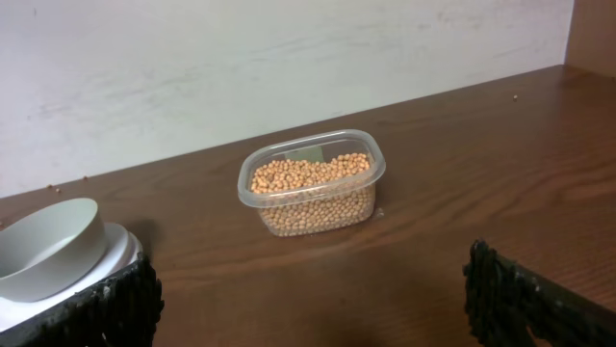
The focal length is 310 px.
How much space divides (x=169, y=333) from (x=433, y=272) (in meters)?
0.245

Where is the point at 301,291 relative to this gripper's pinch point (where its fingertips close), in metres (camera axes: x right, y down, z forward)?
(-0.003, 0.076, 0.195)

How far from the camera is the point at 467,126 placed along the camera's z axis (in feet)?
1.584

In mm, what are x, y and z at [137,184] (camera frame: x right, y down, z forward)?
(-300, 23, 556)

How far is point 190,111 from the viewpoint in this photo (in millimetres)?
587

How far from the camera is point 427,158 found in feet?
1.407

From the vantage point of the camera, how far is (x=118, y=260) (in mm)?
331

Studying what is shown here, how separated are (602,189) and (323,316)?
310mm

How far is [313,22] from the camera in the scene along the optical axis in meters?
0.536

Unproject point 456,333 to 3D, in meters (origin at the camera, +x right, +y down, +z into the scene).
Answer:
(0.112, 0.119, 0.230)

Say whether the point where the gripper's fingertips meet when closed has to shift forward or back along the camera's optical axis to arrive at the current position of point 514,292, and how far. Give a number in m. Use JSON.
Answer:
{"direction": "back", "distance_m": 0.024}

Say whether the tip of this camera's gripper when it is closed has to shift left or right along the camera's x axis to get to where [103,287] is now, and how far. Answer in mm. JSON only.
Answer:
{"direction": "left", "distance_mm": 51}

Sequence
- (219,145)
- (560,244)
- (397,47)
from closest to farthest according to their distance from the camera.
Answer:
(560,244) < (397,47) < (219,145)

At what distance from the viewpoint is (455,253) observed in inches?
11.36

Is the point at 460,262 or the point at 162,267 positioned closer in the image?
the point at 460,262

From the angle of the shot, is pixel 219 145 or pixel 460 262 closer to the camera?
pixel 460 262

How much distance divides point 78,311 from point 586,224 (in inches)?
14.86

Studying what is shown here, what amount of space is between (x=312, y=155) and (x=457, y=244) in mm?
191

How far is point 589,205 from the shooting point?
0.302 meters

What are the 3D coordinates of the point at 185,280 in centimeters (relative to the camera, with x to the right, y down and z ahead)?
(-12.9, 11.6, 33.4)

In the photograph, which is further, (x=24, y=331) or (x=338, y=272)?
(x=338, y=272)

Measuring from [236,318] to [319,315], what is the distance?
7.7cm

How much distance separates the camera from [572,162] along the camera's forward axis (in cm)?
36.0

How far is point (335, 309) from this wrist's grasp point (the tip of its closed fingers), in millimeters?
194

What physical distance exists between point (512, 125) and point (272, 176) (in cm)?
36.2

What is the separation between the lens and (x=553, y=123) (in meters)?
0.438

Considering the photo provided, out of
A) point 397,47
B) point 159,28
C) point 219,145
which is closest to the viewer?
point 159,28
